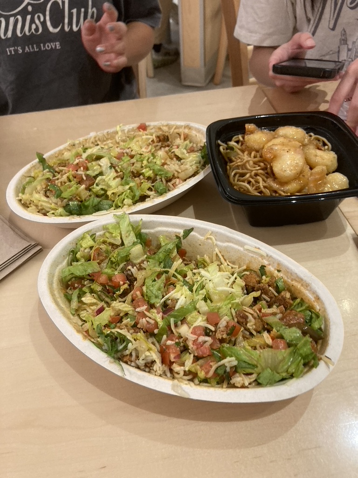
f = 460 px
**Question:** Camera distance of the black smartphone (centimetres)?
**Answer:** 82.4

